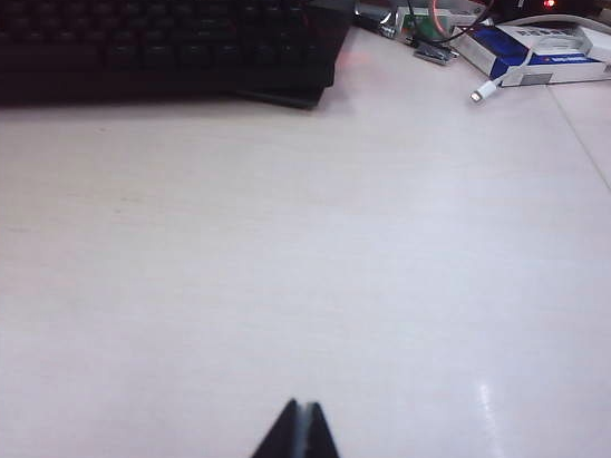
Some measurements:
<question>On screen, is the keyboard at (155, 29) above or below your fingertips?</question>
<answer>above</answer>
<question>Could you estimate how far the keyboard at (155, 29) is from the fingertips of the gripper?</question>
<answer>35.3 centimeters</answer>
